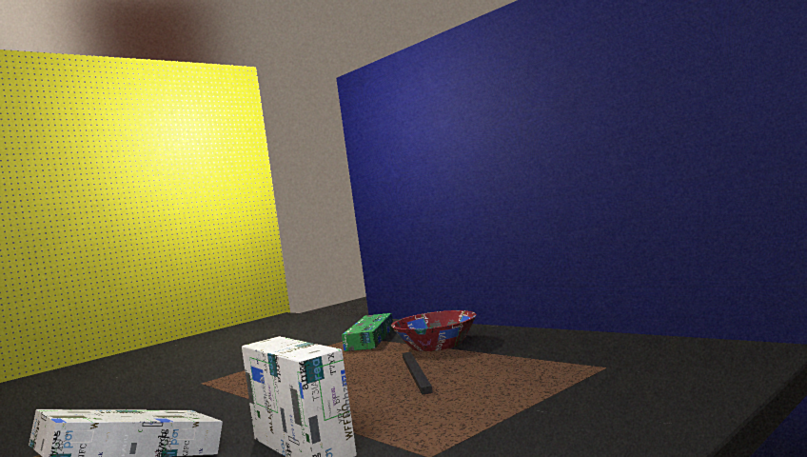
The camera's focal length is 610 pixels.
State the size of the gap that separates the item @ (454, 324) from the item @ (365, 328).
3.6 centimetres
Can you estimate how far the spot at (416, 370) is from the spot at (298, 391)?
25.6 centimetres
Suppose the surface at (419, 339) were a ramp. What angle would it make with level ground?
55°
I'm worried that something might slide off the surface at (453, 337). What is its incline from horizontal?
54°
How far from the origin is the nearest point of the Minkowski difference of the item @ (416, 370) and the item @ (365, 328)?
9.5 centimetres
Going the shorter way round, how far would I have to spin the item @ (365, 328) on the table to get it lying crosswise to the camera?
80°
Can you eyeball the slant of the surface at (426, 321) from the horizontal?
57°
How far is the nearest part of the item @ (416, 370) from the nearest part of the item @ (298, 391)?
13.3 centimetres
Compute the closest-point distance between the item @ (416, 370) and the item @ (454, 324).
2.0 centimetres
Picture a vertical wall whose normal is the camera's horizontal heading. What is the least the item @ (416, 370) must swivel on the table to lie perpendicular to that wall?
7°
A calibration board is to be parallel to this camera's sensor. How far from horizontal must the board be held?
88°
